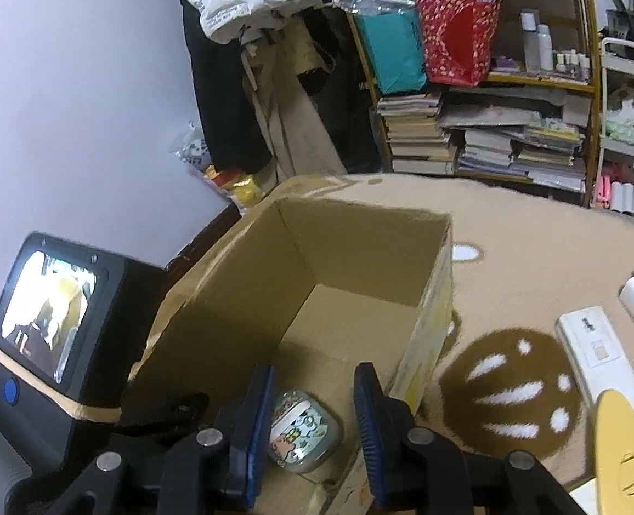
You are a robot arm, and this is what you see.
Q: which one closer to camera, pixel (248, 445) or pixel (532, 319)?
A) pixel (532, 319)
B) pixel (248, 445)
A: B
Q: Check whether pixel (286, 189) lies at a greater depth than pixel (123, 275).
A) Yes
B) No
A: A
Q: Ranking pixel (387, 367) and pixel (278, 487) by distance from the camera, which comes out farther?
A) pixel (387, 367)
B) pixel (278, 487)
A: A
Q: In this picture, how far from the camera is pixel (341, 8)?
A) 0.387 m
B) 0.205 m
C) 1.377 m
D) 0.730 m
A: D
